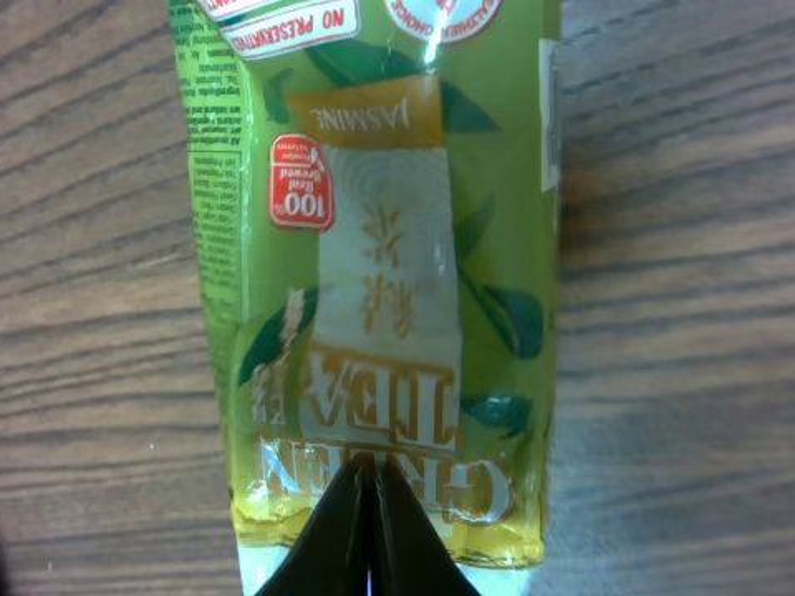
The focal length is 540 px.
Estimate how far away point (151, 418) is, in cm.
14.5
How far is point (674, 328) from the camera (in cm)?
11.5
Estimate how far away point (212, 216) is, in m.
0.095
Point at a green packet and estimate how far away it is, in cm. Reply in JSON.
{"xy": [370, 105], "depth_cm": 8.1}
